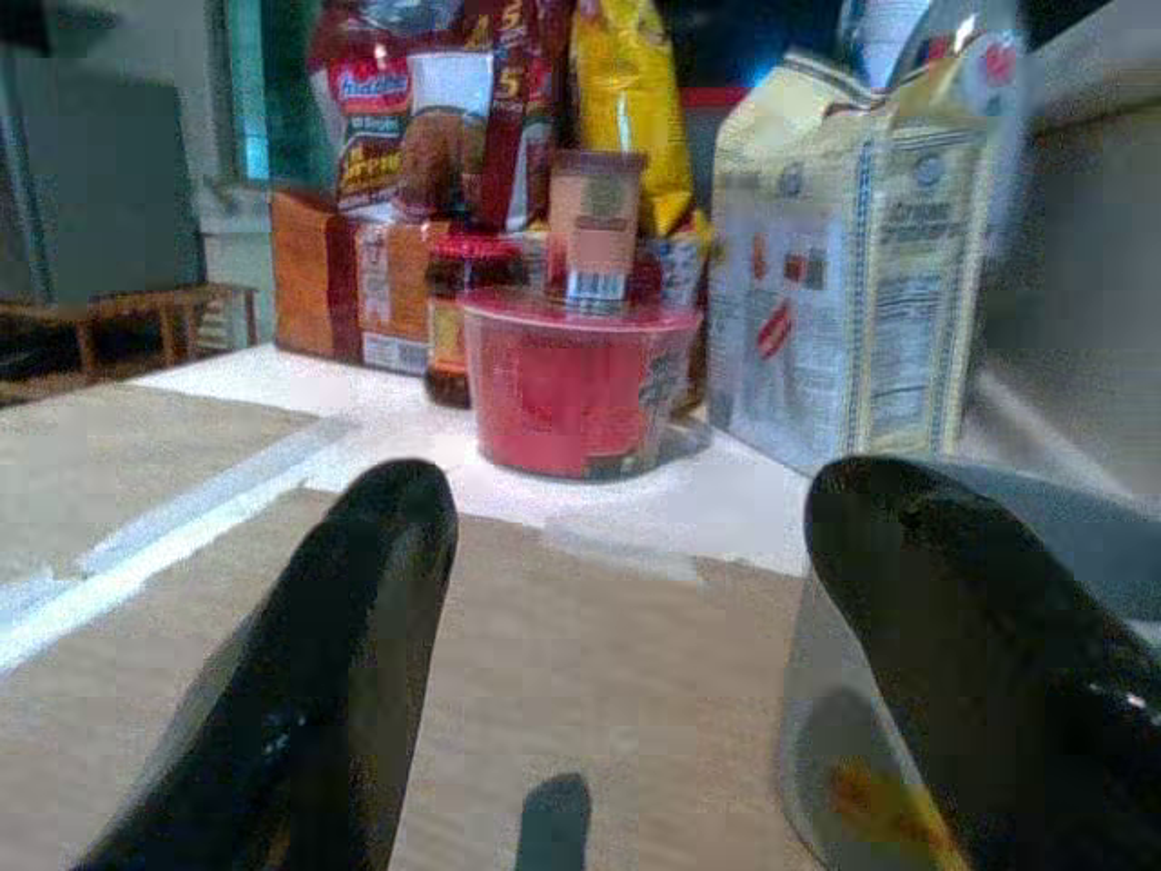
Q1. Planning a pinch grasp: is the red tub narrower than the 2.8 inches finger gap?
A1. Nope

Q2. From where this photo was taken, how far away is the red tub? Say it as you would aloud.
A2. Fourteen inches

